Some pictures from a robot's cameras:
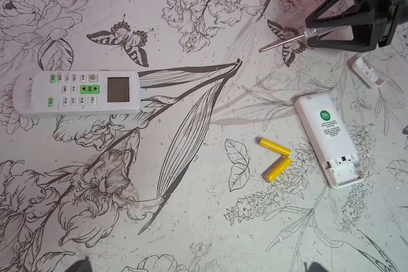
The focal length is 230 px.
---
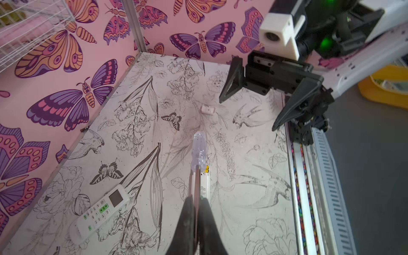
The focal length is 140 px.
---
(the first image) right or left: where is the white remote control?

Right

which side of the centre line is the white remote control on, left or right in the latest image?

Left

